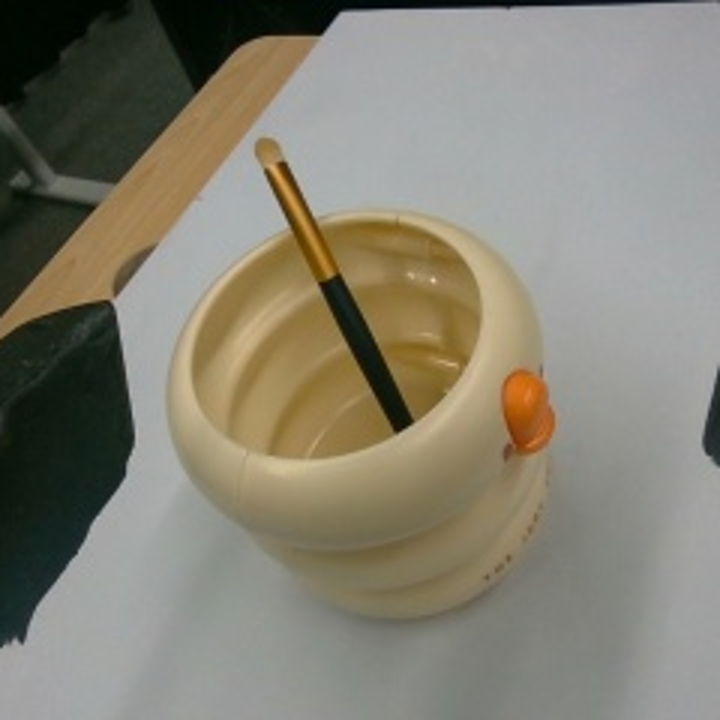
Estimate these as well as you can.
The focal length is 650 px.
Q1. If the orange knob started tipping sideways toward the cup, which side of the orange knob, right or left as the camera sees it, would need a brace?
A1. Left.

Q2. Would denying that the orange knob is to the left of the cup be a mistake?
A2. No.

